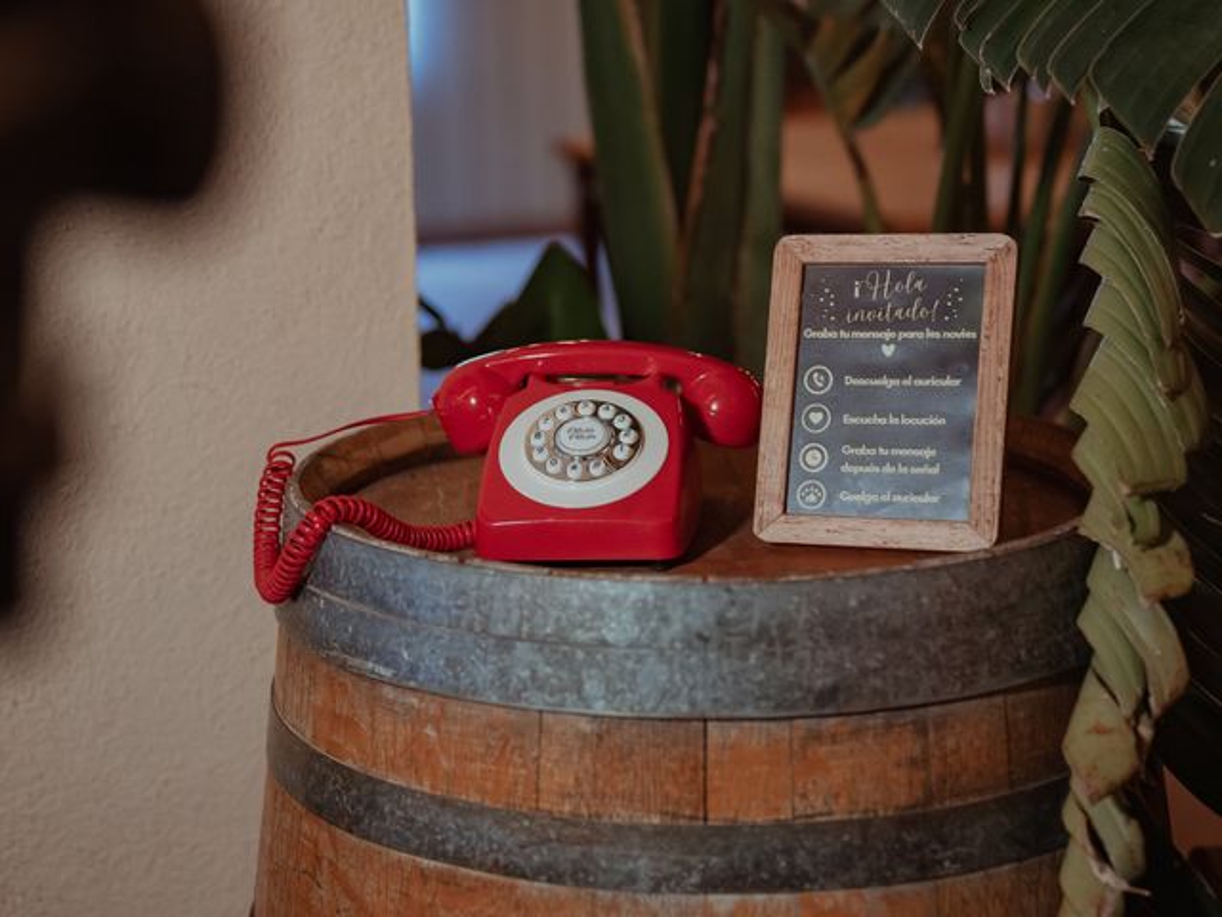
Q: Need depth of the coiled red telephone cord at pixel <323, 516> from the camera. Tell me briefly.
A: I'd say 1.62 m.
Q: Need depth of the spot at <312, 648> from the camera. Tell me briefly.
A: Its depth is about 1.64 m.
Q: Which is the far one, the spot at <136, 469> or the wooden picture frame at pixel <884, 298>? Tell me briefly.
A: The spot at <136, 469> is farther.
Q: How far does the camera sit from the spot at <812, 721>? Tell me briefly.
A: It's roughly 1.51 m from the lens.
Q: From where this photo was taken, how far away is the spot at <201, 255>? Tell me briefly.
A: Looks like 2.07 m.
